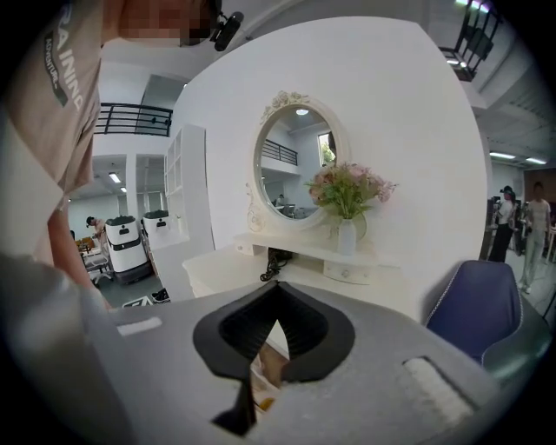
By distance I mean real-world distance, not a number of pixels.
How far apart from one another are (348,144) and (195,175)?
125.7 cm

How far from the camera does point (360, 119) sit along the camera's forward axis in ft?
1.244

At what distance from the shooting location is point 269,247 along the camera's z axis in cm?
58.3

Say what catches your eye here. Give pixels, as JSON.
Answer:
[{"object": "oval mirror", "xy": [294, 162]}]

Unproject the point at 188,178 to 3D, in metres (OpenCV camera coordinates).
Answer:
(-0.816, -0.378, 1.055)

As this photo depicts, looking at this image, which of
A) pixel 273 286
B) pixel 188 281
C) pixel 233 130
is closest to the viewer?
pixel 273 286

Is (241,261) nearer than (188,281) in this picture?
Yes

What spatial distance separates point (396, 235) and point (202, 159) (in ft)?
5.092

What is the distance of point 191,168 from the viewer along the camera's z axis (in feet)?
3.494

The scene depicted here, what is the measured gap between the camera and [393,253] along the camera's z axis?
399 millimetres

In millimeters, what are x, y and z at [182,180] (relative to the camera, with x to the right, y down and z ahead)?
(-848, -352, 1010)

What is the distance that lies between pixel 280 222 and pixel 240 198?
375 millimetres

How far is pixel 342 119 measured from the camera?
1.358 ft

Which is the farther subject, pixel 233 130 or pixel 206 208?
pixel 206 208

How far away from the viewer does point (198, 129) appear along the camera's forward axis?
1.060 meters

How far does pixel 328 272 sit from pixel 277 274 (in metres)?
0.186

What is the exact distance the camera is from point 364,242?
0.447 m

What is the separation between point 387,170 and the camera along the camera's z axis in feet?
1.222
